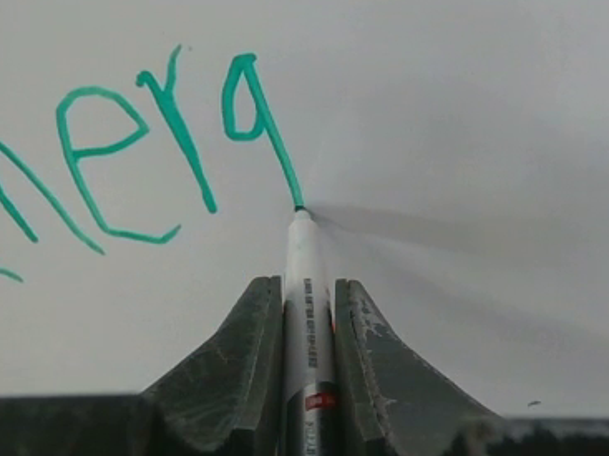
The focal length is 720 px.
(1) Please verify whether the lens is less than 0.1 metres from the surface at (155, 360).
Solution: No
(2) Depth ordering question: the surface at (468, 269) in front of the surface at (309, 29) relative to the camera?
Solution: No
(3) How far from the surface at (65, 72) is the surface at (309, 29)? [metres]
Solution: 0.064
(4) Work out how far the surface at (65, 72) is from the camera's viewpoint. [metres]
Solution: 0.181
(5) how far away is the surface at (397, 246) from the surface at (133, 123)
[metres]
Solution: 0.077
